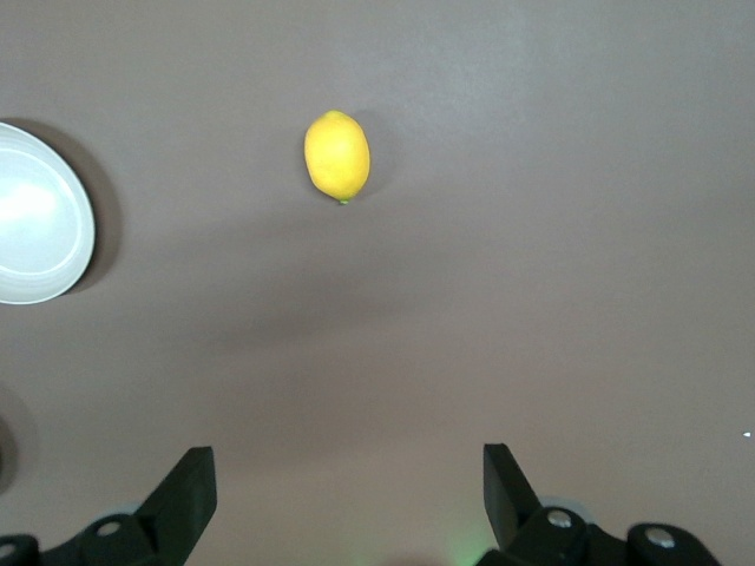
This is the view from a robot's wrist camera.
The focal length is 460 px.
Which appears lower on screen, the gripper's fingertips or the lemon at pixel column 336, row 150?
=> the gripper's fingertips
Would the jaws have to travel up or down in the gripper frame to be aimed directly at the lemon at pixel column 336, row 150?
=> up
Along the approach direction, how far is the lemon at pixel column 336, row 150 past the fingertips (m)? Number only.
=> 0.293
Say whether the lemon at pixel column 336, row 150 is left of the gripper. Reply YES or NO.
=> YES
